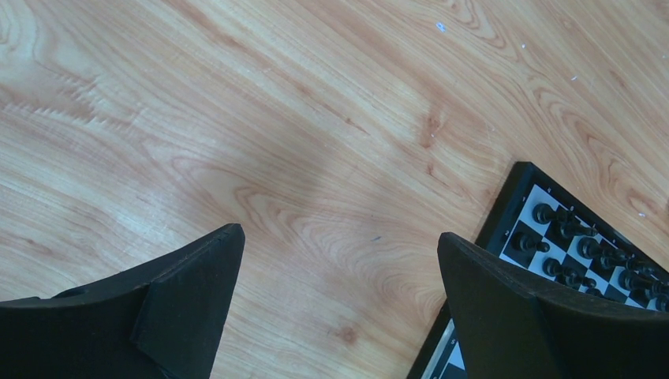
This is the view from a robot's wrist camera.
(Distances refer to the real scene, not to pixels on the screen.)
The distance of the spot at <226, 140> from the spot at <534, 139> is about 0.257 m.
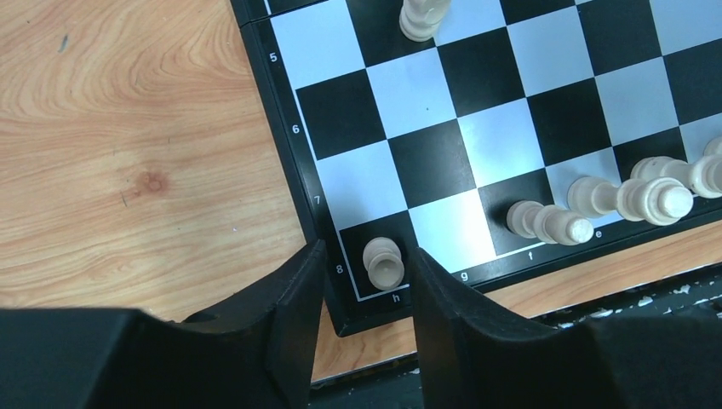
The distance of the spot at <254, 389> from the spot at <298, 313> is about 0.036 m.
